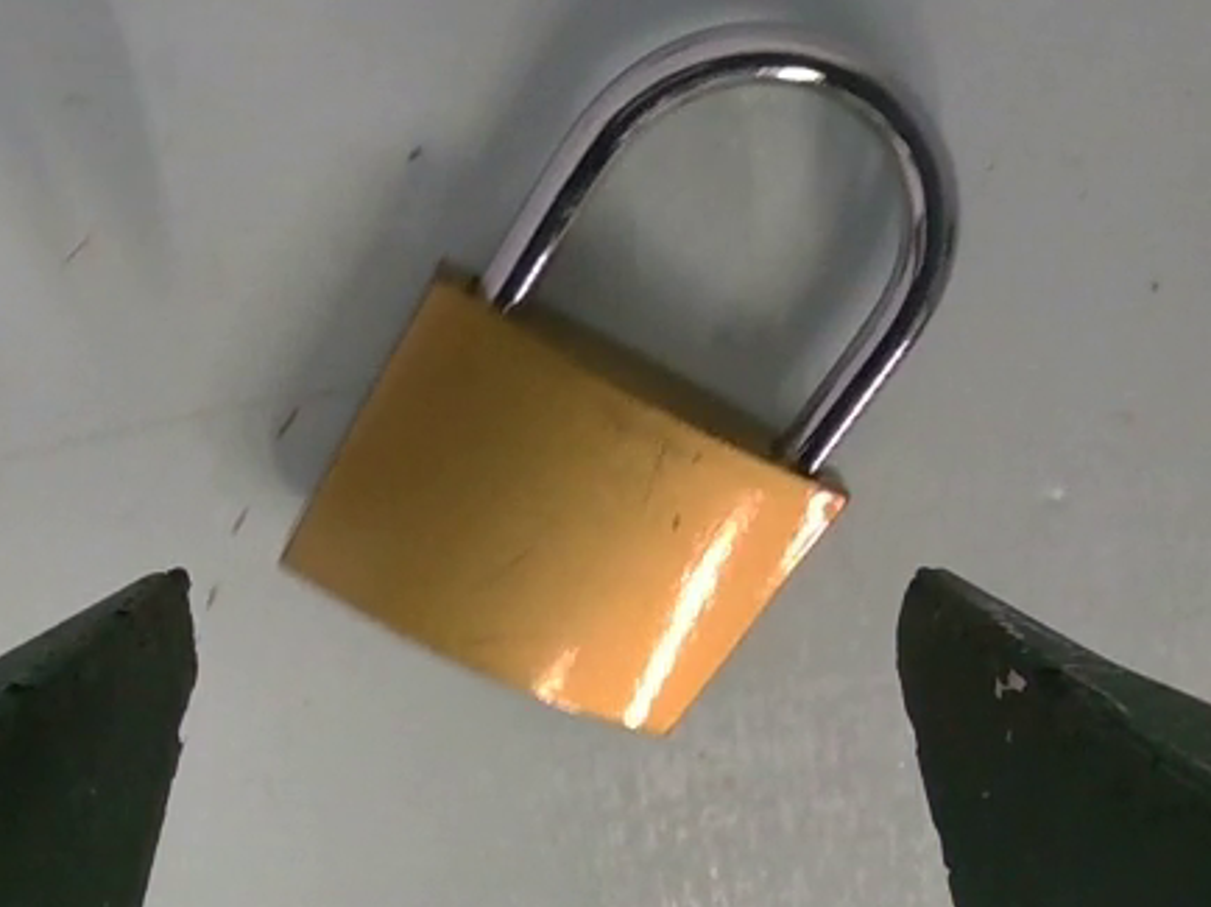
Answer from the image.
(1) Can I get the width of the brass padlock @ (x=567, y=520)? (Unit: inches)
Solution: 2.3 inches
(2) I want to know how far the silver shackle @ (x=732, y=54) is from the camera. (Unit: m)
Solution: 0.153 metres
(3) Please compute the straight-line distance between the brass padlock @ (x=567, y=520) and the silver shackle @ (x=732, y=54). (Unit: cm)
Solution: 6.4 centimetres
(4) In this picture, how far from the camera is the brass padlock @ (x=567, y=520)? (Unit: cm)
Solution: 16.3 centimetres
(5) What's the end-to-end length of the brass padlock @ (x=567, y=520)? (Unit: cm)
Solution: 9.7 centimetres
